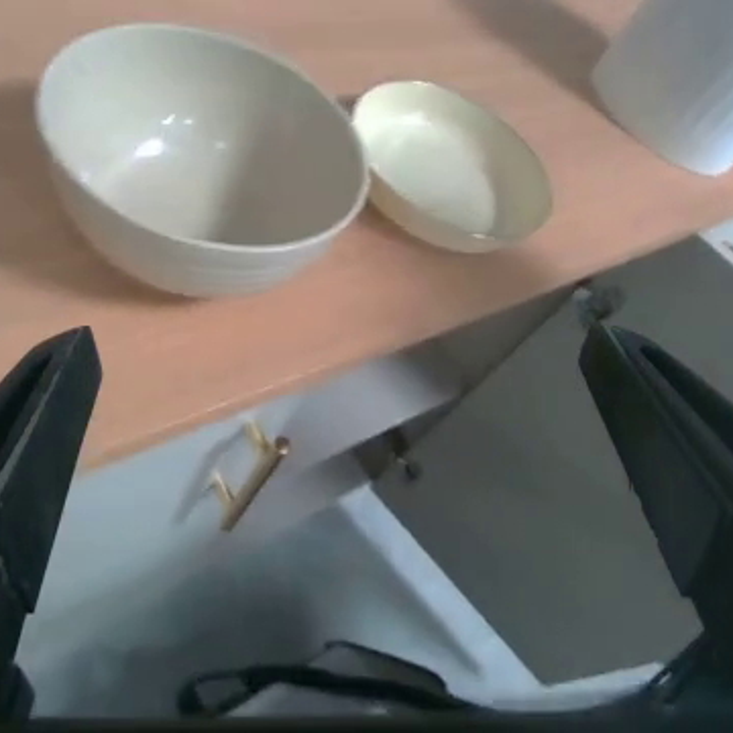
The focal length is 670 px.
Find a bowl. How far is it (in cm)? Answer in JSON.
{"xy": [200, 151], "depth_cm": 34.9}
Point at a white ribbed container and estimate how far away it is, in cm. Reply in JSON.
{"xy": [723, 74], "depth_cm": 49.9}
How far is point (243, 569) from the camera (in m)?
1.022
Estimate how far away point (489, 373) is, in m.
0.786
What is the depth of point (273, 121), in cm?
33.5
